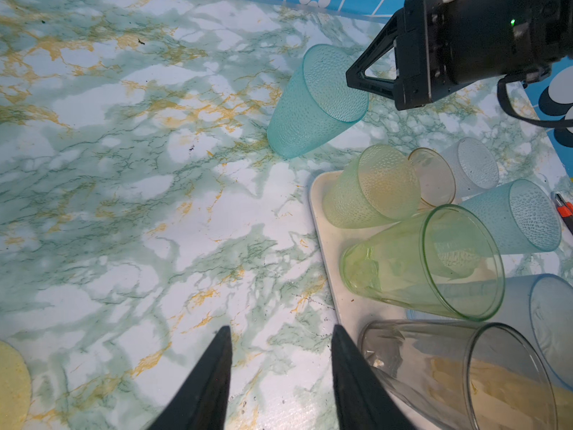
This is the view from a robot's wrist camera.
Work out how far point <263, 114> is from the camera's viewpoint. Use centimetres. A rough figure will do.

~34 cm

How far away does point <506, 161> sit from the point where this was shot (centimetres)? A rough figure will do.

~49 cm

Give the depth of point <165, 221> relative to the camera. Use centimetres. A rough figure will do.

~26 cm

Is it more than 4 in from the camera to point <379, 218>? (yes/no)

Yes

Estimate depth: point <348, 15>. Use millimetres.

~463 mm

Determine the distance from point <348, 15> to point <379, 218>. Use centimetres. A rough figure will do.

~44 cm

